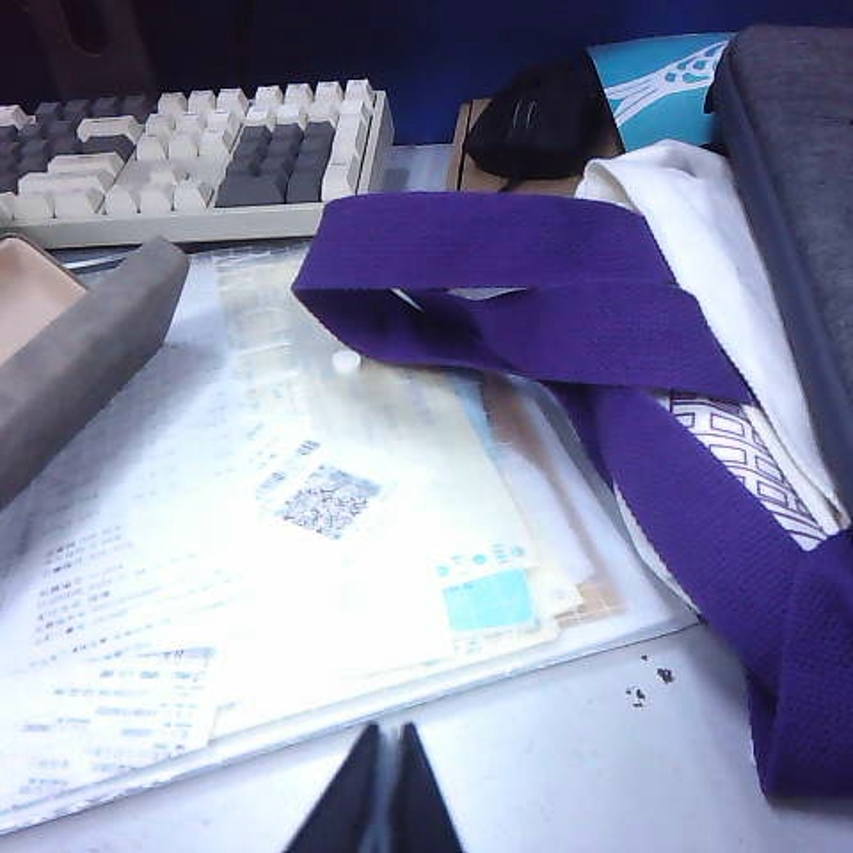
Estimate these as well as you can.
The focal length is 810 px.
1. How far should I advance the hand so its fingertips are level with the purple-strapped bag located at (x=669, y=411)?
151 mm
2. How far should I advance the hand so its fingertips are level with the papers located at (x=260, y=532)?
149 mm
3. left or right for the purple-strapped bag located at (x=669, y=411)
right
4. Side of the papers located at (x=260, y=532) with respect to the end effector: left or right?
left
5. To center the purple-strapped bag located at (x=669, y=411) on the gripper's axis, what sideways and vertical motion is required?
68 mm right, 44 mm down
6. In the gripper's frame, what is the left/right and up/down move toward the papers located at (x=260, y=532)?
63 mm left, 91 mm down
